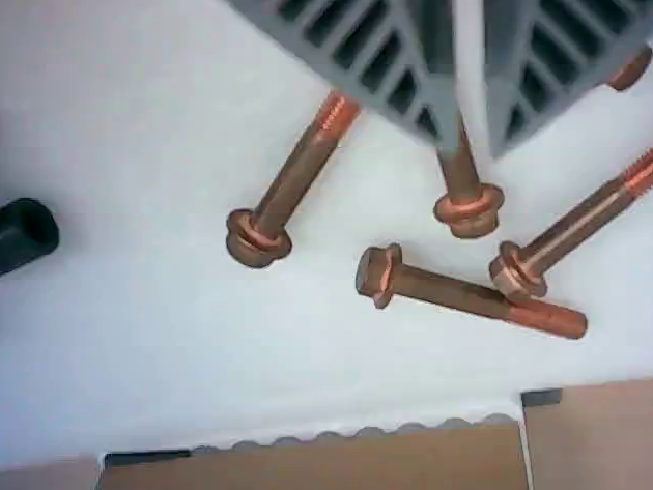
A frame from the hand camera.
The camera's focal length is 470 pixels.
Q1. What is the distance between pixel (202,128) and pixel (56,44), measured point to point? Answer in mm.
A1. My estimate is 45 millimetres.

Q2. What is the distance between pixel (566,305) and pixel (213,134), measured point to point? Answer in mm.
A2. My estimate is 137 millimetres.

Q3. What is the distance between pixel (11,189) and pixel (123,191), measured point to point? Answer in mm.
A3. My estimate is 40 millimetres.

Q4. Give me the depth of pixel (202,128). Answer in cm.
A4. The camera is 14 centimetres from pixel (202,128).

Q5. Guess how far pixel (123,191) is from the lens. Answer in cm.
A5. That's 16 centimetres.

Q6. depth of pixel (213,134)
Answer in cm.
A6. That's 14 centimetres.

